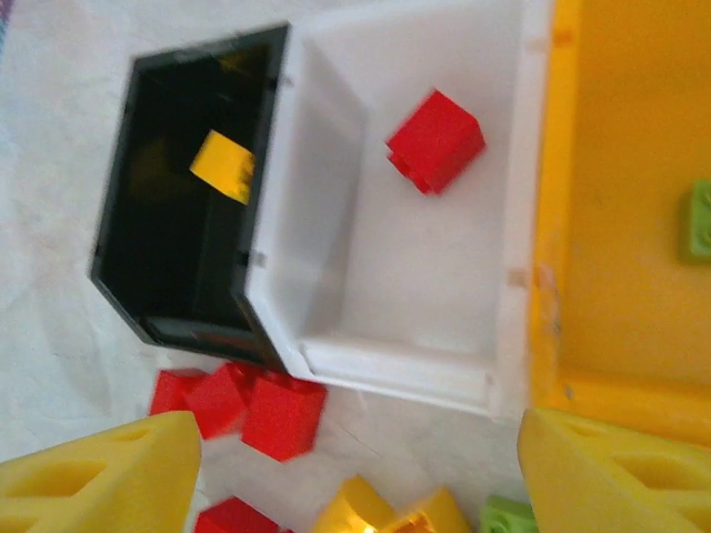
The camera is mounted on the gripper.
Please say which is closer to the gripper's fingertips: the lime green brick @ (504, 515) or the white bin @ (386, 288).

the lime green brick

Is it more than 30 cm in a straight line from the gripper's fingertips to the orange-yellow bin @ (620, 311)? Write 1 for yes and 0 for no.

0

